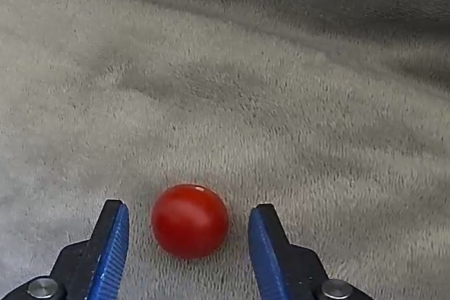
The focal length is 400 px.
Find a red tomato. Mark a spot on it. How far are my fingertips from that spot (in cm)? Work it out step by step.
Where the fingertips would meet: at (186, 221), depth ≈ 12.9 cm
Red tomato: at (189, 220), depth ≈ 11.8 cm
Ahead = object depth - fingertip depth = 11.8 - 12.9 = -1.1 cm
Right of the fingertips ≈ 0.1 cm
Down from the fingertips ≈ -0.3 cm
Total distance = √(ahead² + right² + down²) = √((-1.1)² + 0.1² + (-0.3)²) = 1.1 cm
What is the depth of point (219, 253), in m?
0.129
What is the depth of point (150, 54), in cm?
16.3
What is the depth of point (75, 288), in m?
0.077
